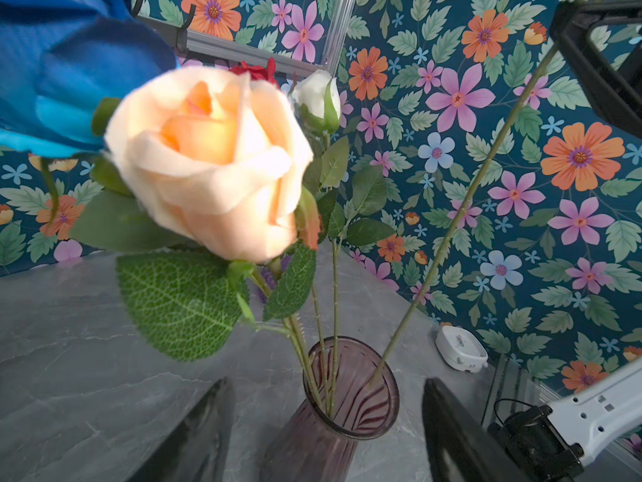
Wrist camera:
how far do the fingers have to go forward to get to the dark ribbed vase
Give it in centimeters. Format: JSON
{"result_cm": 10.6}
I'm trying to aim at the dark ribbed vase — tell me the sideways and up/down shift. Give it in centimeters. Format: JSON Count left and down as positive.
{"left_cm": 2.3, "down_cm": 23.3}
